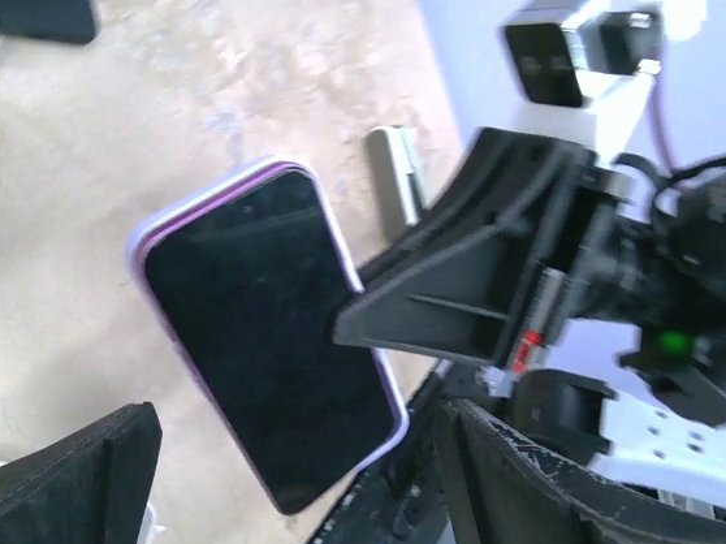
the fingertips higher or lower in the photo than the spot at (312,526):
Higher
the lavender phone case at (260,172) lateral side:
Left
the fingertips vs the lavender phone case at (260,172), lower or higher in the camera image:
Lower
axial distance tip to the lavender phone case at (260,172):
0.082 metres
